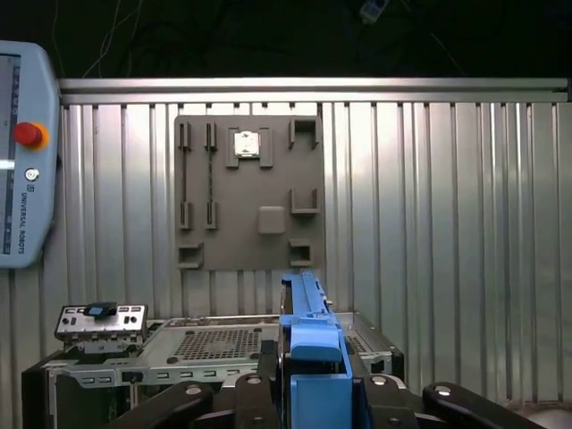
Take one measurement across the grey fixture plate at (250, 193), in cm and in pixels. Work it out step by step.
Actual size ~ 21.5 cm
Opposite edges: (248, 116), (248, 269)
Apparent size = 269 - 116 = 153 px
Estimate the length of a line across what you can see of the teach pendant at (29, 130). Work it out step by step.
Actual size ~ 28.9 cm
Opposite edges: (29, 43), (29, 264)
Apparent size = 264 - 43 = 221 px
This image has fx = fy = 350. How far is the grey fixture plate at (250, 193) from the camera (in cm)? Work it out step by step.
Depth = focal length * actual size / apparent size = 350 * 21.5 / 153 = 49.2 cm
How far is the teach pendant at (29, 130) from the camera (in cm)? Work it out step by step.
Depth = focal length * actual size / apparent size = 350 * 28.9 / 221 = 45.8 cm
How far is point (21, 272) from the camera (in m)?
0.49
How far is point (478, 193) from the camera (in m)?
0.53
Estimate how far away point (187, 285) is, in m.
0.50
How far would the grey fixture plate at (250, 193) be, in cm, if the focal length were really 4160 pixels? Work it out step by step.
Depth = focal length * actual size / apparent size = 4160 * 21.5 / 153 = 584.6 cm
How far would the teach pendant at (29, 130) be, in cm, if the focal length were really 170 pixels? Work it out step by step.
Depth = focal length * actual size / apparent size = 170 * 28.9 / 221 = 22.2 cm
